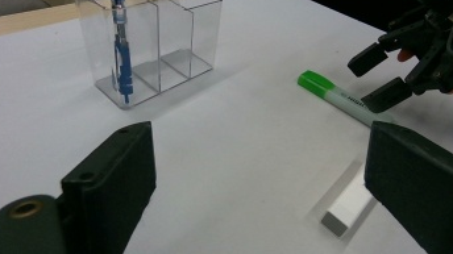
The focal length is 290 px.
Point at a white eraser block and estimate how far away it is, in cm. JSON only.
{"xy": [352, 202], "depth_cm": 21.3}
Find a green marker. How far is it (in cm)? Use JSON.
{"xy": [311, 80], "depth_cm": 34.2}
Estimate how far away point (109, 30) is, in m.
0.222
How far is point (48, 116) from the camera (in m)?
0.255
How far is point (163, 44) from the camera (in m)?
0.265
